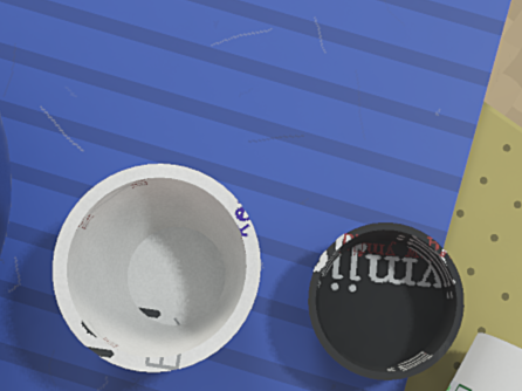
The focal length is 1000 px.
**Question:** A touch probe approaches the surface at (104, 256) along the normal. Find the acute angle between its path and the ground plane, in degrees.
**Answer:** Around 15 deg.

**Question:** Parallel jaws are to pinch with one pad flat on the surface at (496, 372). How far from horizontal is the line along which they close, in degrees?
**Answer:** Around 40 deg.

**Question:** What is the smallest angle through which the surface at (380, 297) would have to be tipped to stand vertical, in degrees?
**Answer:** Around 90 deg.

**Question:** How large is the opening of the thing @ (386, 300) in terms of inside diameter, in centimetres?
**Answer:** Around 4 centimeters.

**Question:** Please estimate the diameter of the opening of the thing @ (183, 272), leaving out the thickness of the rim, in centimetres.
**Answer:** Around 5 centimeters.

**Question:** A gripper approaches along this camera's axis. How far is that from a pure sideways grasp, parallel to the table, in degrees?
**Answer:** Around 81 deg.

